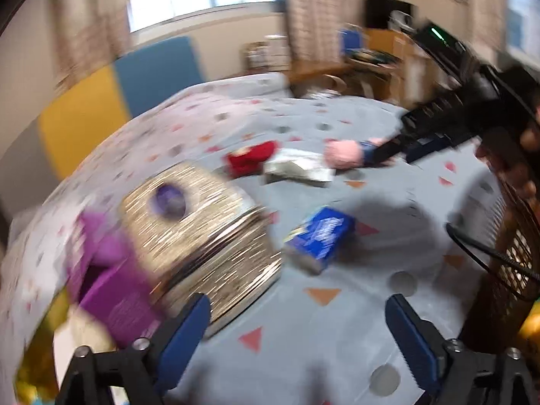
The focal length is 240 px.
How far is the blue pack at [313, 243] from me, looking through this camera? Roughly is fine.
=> 25 centimetres
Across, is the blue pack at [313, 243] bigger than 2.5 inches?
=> no
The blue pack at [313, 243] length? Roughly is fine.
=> 8 centimetres
